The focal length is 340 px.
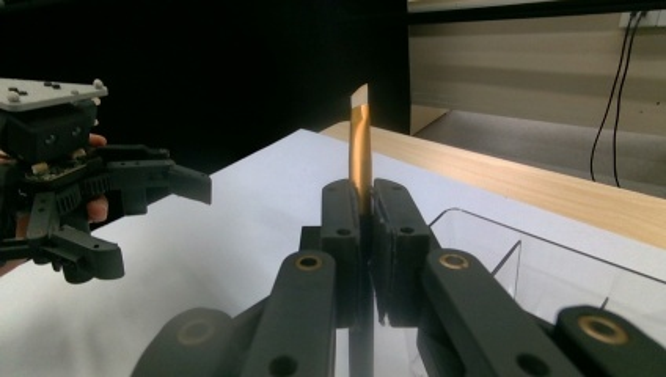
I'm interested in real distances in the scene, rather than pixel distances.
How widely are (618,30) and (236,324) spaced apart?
1.43 metres

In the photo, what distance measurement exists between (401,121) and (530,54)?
0.53m

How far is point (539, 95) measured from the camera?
1306 millimetres

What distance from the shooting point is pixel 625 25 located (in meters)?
1.03

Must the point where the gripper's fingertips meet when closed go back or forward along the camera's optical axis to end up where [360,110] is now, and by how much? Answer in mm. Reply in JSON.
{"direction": "back", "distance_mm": 18}

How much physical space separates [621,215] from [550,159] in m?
1.40

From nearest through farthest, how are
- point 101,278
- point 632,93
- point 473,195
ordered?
point 101,278
point 473,195
point 632,93

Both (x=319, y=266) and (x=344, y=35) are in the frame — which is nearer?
(x=319, y=266)

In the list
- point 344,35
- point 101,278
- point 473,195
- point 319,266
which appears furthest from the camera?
point 344,35

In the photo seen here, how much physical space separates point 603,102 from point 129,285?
1.46m

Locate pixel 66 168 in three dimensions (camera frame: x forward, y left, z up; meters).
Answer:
(0.238, 0.187, 0.013)

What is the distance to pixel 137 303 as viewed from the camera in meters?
0.34

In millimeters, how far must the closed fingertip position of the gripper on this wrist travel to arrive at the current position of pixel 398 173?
343

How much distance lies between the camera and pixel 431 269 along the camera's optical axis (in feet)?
0.22

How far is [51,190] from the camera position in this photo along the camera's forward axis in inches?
8.85

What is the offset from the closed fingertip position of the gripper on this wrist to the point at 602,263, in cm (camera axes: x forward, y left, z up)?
(4.4, -11.6, -2.8)

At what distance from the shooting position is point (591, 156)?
1.33 meters

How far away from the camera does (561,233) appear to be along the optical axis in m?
0.30

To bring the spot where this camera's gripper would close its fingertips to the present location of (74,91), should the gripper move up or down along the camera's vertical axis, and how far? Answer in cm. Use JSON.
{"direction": "up", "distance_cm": 7.4}

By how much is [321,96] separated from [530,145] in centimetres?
104.9

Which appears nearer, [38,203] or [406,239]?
[406,239]

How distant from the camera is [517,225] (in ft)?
1.06

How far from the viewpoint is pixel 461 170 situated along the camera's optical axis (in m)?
0.46

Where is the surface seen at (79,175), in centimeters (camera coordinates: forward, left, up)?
(24.4, 18.2, 0.9)

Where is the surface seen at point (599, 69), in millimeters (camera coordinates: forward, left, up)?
(1129, -890, 393)

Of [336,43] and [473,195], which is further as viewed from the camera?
[336,43]

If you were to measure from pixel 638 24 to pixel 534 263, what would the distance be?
1.26 meters
